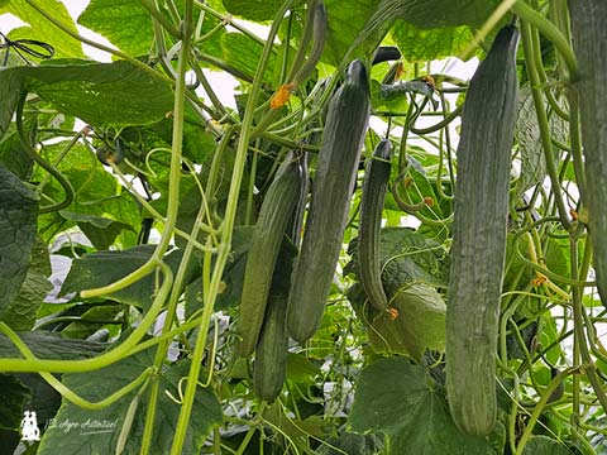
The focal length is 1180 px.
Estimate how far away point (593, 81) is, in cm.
80.9
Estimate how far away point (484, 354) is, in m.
0.931
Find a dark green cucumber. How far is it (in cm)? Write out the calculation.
Location: (479, 239)
Endpoints: (468, 432), (506, 27)
Apparent size = sqrt((506 - 468)^2 + (432 - 27)^2) = 407 px
Physical size: about 32.5 cm
Depth = focal length * physical size / apparent size = 1180 * 32.5 / 407 = 94.2 cm
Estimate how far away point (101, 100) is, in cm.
123.8
